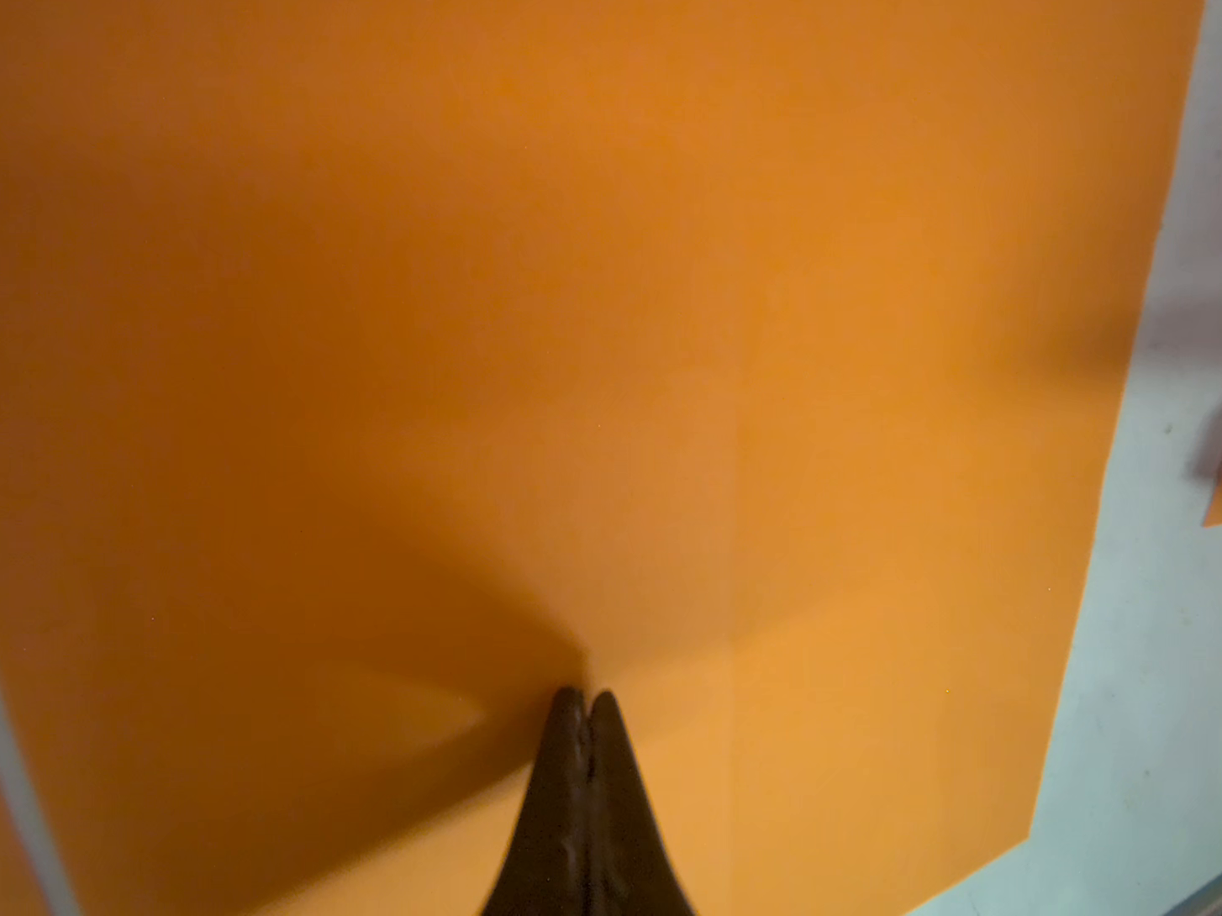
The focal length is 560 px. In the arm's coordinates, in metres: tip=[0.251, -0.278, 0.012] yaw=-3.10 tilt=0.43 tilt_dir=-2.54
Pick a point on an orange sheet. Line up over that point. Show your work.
Orange sheet: at (470, 297)
Going straight down, the gripper lands at: (572, 714)
Offset right in the picture ≈ -0.015 m
Offset up in the picture ≈ 0.068 m
Picture right, in the arm's axes = (cos(yaw), sin(yaw)) = (cos(-3.10), sin(-3.10)) = (-0.999, -0.042)
Picture up, in the arm's axes = (-sin(yaw), cos(yaw)) = (0.042, -0.999)
Move = offset right · picture right + offset up · picture up = -0.015 · (-0.999, -0.042) + 0.068 · (0.042, -0.999) = (0.018, -0.067) m
New position = tip + move = (0.251, -0.278) + (0.018, -0.067) = (0.269, -0.345) m
Distance to move = √(0.018² + (-0.067)²) = 0.069 m
Already lined up (within 0.02 m)? 0.069 ≥ 0.02, so no
